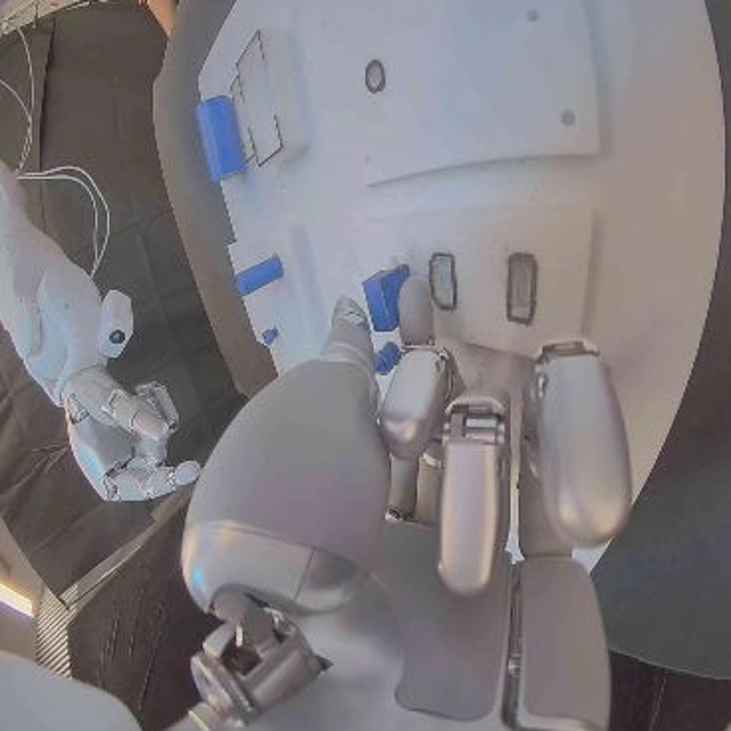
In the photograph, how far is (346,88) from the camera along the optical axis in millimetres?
111

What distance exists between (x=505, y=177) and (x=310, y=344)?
0.186 metres

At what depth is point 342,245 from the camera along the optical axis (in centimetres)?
16.9

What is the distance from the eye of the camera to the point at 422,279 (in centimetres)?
13.0

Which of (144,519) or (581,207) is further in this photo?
(144,519)

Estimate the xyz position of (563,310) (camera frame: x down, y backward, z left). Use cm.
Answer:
(-1.7, -8.7, -7.6)

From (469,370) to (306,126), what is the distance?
155mm

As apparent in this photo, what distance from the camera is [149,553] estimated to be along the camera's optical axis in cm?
79.6

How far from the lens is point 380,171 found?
0.119m

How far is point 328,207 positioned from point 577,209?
5.49 inches

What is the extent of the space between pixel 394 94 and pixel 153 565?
128.2 cm

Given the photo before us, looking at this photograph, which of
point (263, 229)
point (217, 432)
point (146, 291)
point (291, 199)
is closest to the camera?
point (291, 199)

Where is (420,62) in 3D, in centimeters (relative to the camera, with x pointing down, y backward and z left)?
(-9.8, -8.2, -2.2)

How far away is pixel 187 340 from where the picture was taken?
102.6 centimetres

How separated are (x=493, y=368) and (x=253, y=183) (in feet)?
0.764

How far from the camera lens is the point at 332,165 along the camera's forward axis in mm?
146

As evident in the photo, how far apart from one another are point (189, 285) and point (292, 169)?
1048mm

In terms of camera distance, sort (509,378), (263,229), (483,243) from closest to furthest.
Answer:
(483,243), (509,378), (263,229)

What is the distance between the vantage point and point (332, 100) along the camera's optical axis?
0.122 meters

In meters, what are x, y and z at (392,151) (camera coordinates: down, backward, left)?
(-0.079, -0.110, -0.012)

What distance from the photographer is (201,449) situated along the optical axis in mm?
1191

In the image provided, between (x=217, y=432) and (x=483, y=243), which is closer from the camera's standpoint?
(x=483, y=243)

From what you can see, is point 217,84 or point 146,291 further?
point 146,291
